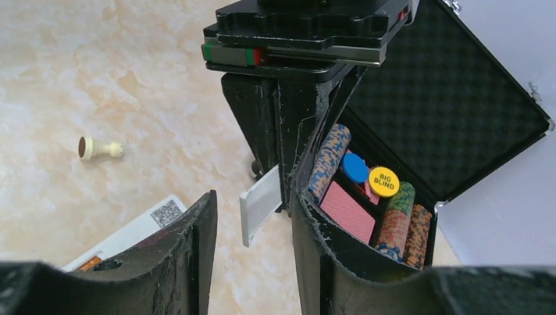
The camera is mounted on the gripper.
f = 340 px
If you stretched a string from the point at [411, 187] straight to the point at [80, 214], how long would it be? 47.1 cm
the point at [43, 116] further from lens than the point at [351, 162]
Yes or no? no
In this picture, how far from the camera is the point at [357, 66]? 18.4 cm
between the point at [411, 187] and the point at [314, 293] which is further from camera the point at [411, 187]
